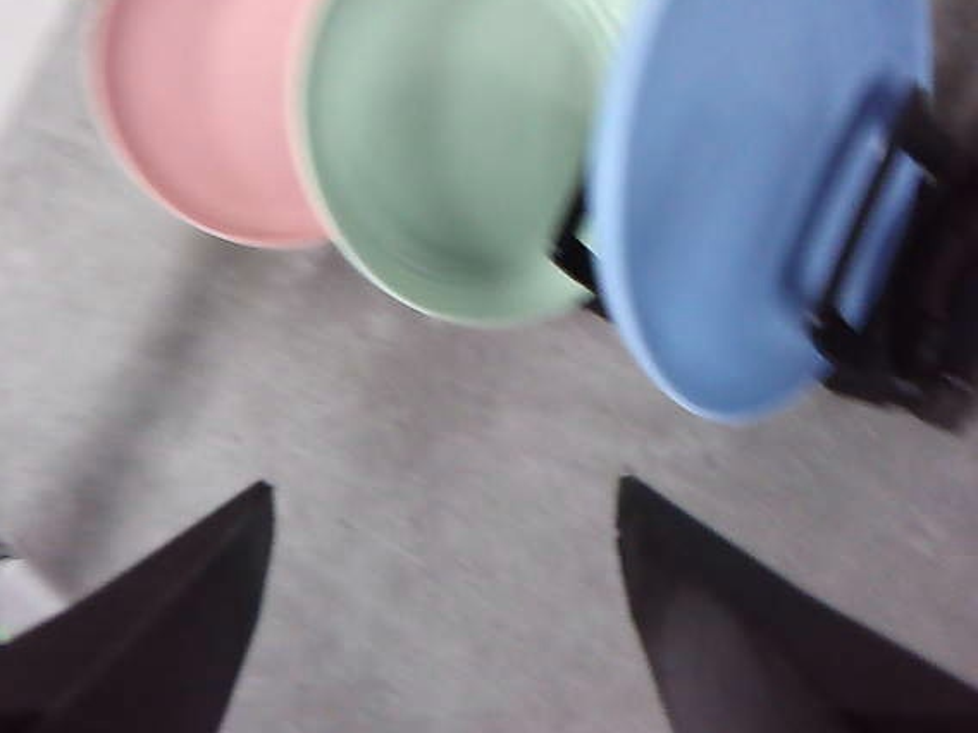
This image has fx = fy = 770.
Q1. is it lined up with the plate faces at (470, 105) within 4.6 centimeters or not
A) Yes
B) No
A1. A)

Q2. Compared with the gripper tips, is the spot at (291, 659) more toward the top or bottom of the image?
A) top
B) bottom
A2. B)

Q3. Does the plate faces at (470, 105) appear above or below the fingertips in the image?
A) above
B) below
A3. A)

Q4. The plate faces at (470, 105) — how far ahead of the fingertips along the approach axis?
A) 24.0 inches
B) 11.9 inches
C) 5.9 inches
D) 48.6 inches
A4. B)

